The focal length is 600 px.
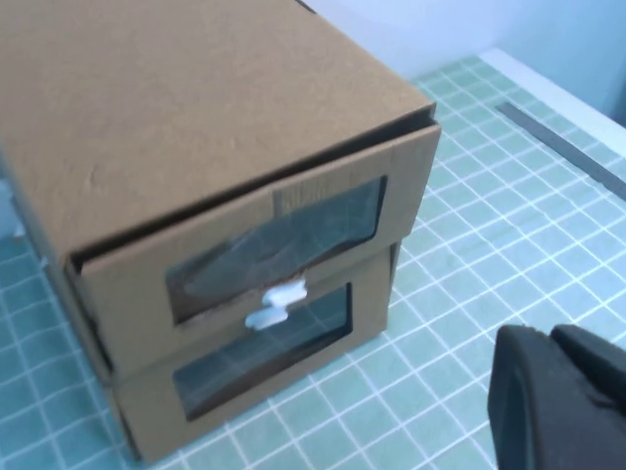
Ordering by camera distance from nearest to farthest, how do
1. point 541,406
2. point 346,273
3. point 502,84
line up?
point 541,406
point 346,273
point 502,84

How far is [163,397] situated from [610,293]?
49.5 cm

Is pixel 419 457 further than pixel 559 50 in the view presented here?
No

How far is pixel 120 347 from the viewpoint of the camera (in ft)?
1.307

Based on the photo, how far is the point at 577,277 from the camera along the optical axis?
0.690 meters

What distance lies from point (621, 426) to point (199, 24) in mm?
472

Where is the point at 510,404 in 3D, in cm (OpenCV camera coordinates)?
(2.5, 2.2, 7.8)

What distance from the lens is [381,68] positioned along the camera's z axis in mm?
453

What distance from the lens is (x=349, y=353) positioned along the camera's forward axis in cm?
61.6

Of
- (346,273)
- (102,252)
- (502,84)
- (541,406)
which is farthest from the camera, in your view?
(502,84)

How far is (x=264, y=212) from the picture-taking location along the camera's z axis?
386 millimetres

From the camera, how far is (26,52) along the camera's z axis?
452 millimetres

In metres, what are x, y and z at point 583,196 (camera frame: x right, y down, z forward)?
(0.345, -0.049, 0.778)

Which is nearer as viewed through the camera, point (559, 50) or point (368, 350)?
point (368, 350)

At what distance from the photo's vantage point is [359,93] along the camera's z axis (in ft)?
1.416

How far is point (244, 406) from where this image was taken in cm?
56.5

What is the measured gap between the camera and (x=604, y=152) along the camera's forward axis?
83.4 centimetres

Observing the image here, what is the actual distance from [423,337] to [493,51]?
1.901 feet

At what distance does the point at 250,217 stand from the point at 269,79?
0.381 ft

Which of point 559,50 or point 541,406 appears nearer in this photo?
point 541,406

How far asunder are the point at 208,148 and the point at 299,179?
0.204ft

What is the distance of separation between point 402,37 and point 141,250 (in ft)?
2.126

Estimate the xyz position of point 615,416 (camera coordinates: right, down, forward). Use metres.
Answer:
(0.038, 0.023, 0.077)
